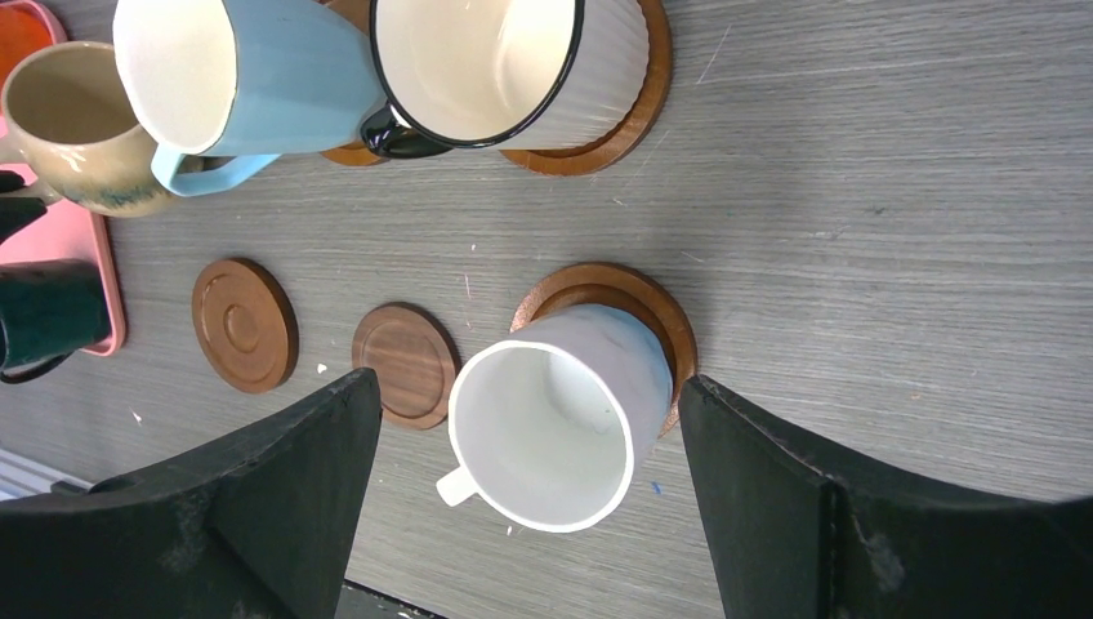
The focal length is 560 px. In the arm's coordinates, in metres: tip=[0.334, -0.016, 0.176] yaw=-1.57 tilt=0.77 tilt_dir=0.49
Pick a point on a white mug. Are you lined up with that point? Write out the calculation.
White mug: at (513, 74)
Going straight down, the gripper lands at: (657, 293)
Error right in the image ≈ -0.077 m
Error up in the image ≈ 0.111 m
Image right, in the arm's axes = (cos(yaw), sin(yaw)) = (cos(-1.57), sin(-1.57)) = (0.001, -1.000)
Image up, in the arm's axes = (-sin(yaw), cos(yaw)) = (1.000, 0.001)
Move = error right · image right + error up · image up = -0.077 · (0.001, -1.000) + 0.111 · (1.000, 0.001) = (0.111, 0.077) m
New position = tip + move = (0.334, -0.016) + (0.111, 0.077) = (0.445, 0.061) m
Length of the move = √(0.111² + 0.077²) = 0.135 m
Lined up (within 0.02 m)? 0.135 ≥ 0.02, so no
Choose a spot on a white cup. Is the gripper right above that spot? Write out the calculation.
White cup: at (560, 402)
Going straight down, the gripper lands at: (657, 293)
Error right in the image ≈ -0.056 m
Error up in the image ≈ -0.071 m
Image right, in the arm's axes = (cos(yaw), sin(yaw)) = (cos(-1.57), sin(-1.57)) = (0.001, -1.000)
Image up, in the arm's axes = (-sin(yaw), cos(yaw)) = (1.000, 0.001)
Move = error right · image right + error up · image up = -0.056 · (0.001, -1.000) + (-0.071) · (1.000, 0.001) = (-0.071, 0.056) m
New position = tip + move = (0.334, -0.016) + (-0.071, 0.056) = (0.263, 0.040) m
Length of the move = √((-0.071)² + 0.056²) = 0.090 m
Lined up (within 0.02 m)? 0.090 ≥ 0.02, so no
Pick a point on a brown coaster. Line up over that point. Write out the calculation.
Brown coaster: at (244, 319)
Going straight down, the gripper lands at: (657, 293)
Error right in the image ≈ -0.327 m
Error up in the image ≈ -0.046 m
Image right, in the arm's axes = (cos(yaw), sin(yaw)) = (cos(-1.57), sin(-1.57)) = (0.001, -1.000)
Image up, in the arm's axes = (-sin(yaw), cos(yaw)) = (1.000, 0.001)
Move = error right · image right + error up · image up = -0.327 · (0.001, -1.000) + (-0.046) · (1.000, 0.001) = (-0.046, 0.327) m
New position = tip + move = (0.334, -0.016) + (-0.046, 0.327) = (0.288, 0.311) m
Length of the move = √((-0.046)² + 0.327²) = 0.330 m
Already lined up (within 0.02 m)? 0.330 ≥ 0.02, so no
